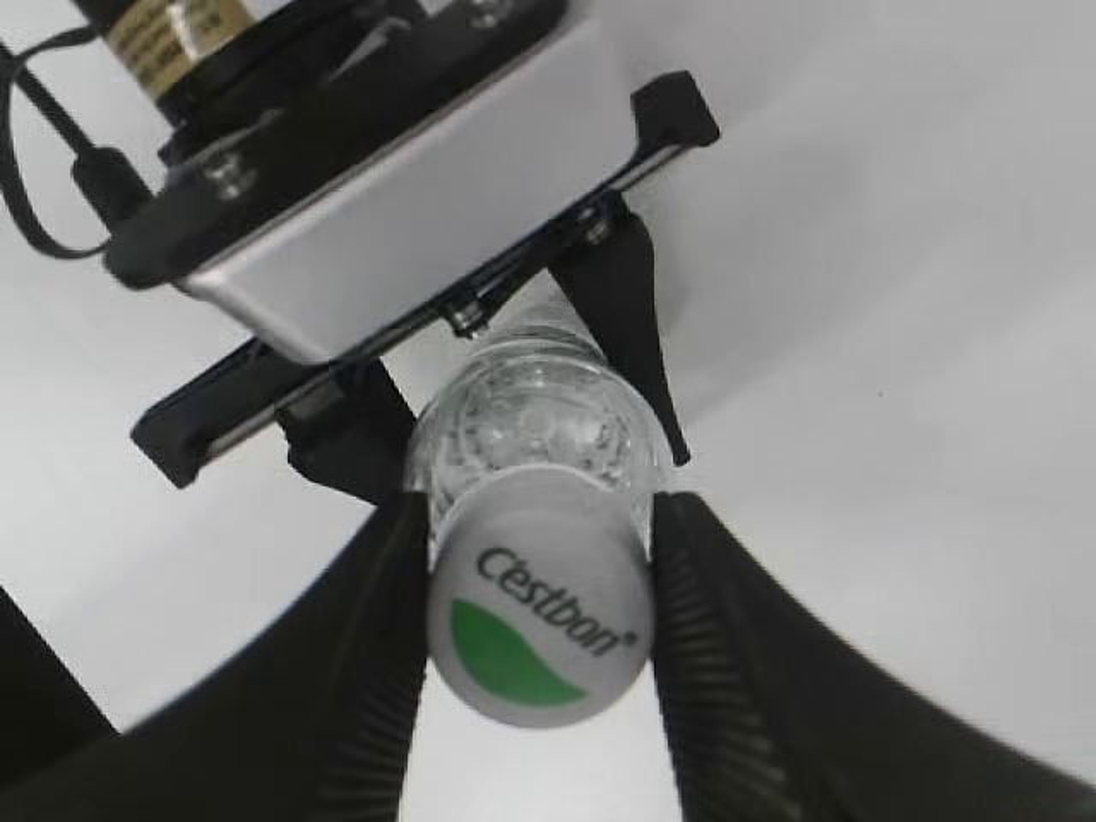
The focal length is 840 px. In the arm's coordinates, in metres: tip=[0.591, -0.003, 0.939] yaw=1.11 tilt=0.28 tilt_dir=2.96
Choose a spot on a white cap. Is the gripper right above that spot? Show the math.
White cap: at (540, 625)
Spot straight below the gripper: (544, 555)
Offset right in the picture ~ 0.000 m
Offset up in the picture ~ -0.002 m
Picture right, in the arm's axes = (cos(yaw), sin(yaw)) = (cos(1.11), sin(1.11)) = (0.445, 0.896)
Picture up, in the arm's axes = (-sin(yaw), cos(yaw)) = (-0.896, 0.445)
Move = offset right * picture right + offset up * picture up = 0.000 * (0.445, 0.896) + (-0.002) * (-0.896, 0.445) = (0.002, -0.001) m
Goal = tip + move = (0.591, -0.003) + (0.002, -0.001) = (0.593, -0.004) m
Length of the move = sqrt(0.002**2 + (-0.001)**2) = 0.002 m
Lined up (within 0.02 m)? 0.002 < 0.02, so yes
